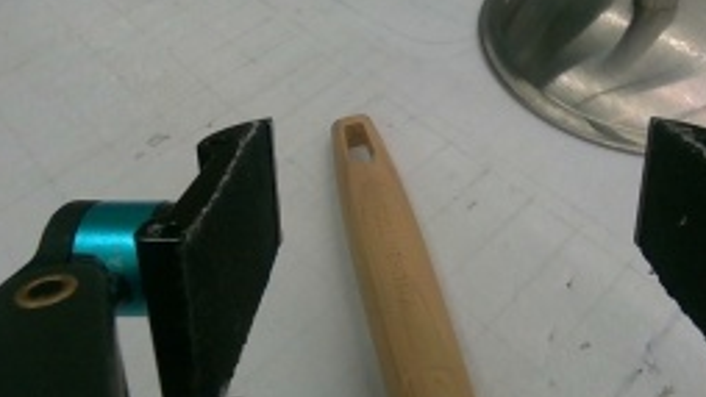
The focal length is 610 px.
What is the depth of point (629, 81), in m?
0.244
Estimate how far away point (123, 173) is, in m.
0.229
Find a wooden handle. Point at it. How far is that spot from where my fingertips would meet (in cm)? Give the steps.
Where the fingertips would meet: at (444, 173), depth ~ 11.2 cm
Wooden handle: at (415, 342), depth ~ 16.1 cm
Ahead = object depth - fingertip depth = 16.1 - 11.2 = 4.9 cm
Right of the fingertips ~ -0.4 cm
Down from the fingertips ~ 4.8 cm
Straight-line distance = sqrt(ahead**2 + right**2 + down**2) = sqrt(4.9**2 + (-0.4)**2 + 4.8**2) = 6.9 cm
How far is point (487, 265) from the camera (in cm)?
19.7
